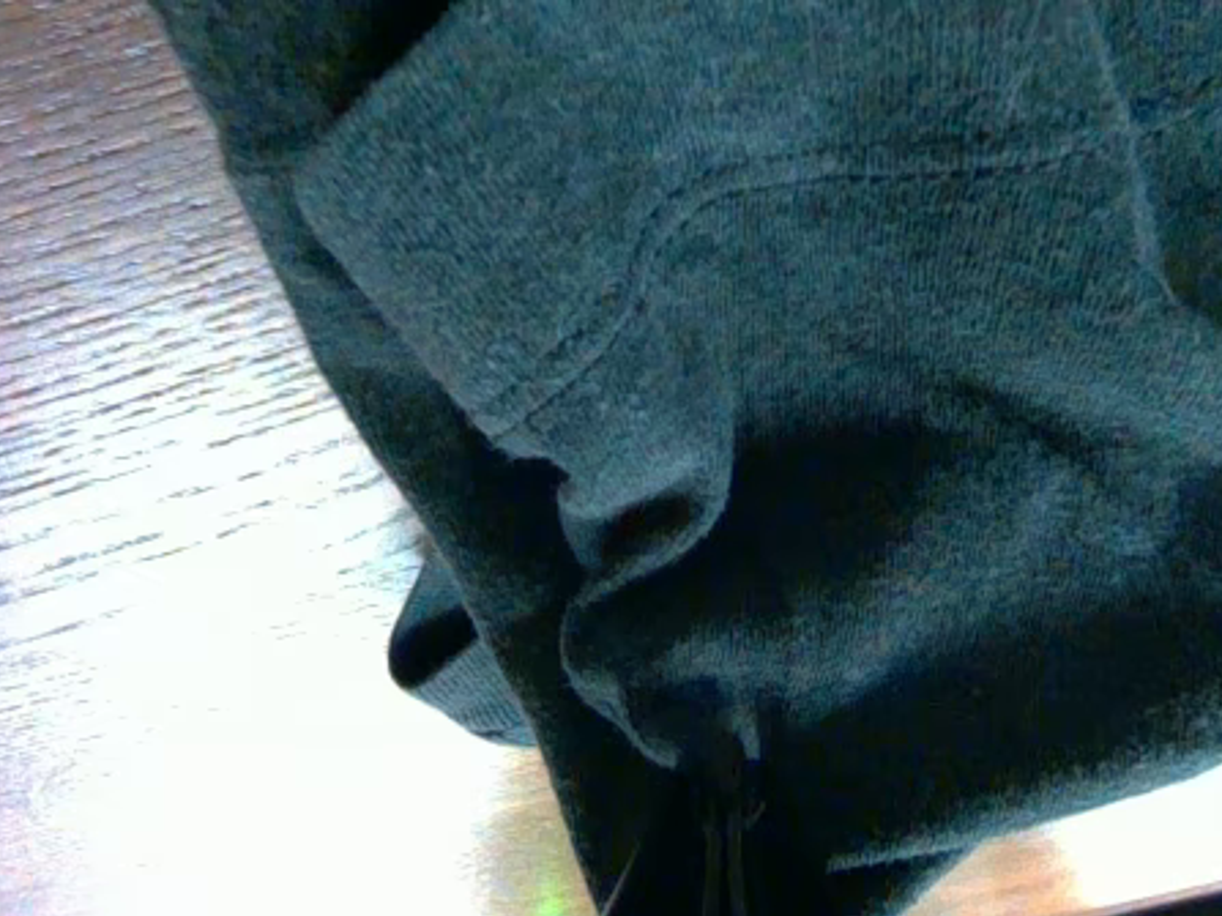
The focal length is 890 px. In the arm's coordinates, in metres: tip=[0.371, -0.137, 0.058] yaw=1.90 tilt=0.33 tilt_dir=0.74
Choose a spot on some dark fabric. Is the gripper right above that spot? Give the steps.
Dark fabric: pixel (966, 365)
Going straight down, the gripper lands at: (689, 521)
Error right in the image ~ 0.042 m
Error up in the image ~ 0.016 m
Image right, in the arm's axes = (cos(yaw), sin(yaw)) = (cos(1.90), sin(1.90)) = (-0.323, 0.946)
Image up, in the arm's axes = (-sin(yaw), cos(yaw)) = (-0.946, -0.323)
Move = error right * image right + error up * image up = 0.042 * (-0.323, 0.946) + 0.016 * (-0.946, -0.323) = (-0.029, 0.035) m
Target = tip + move = (0.371, -0.137) + (-0.029, 0.035) = (0.342, -0.102) m
Distance to move = sqrt((-0.029)**2 + 0.035**2) = 0.045 m
Lined up (within 0.02 m)? 0.045 >= 0.02, so no
